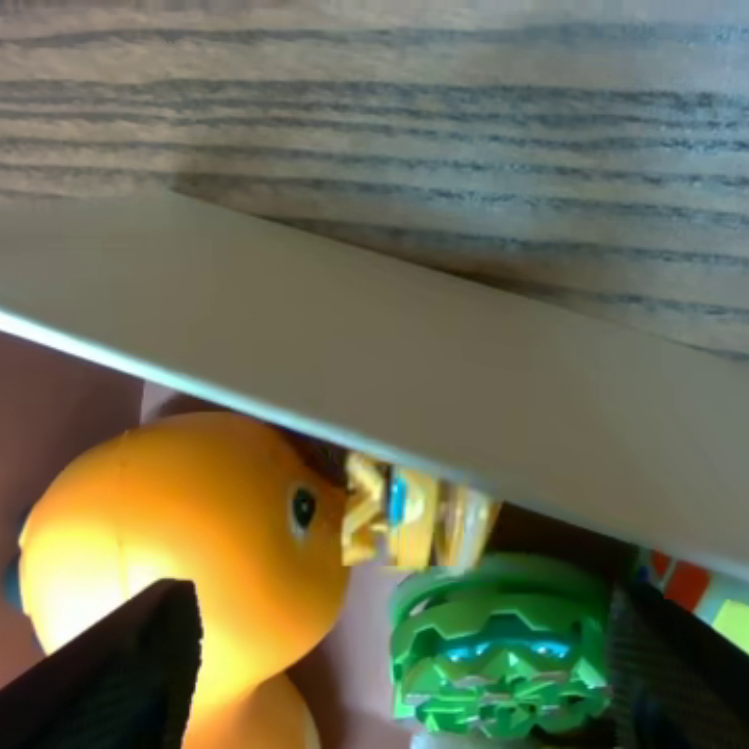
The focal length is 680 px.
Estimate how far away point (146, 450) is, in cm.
13.6
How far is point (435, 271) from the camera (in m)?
0.155
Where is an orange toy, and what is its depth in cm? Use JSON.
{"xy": [186, 502], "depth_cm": 12.8}
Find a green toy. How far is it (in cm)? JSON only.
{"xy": [496, 648], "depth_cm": 13.2}
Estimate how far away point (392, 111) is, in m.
0.147
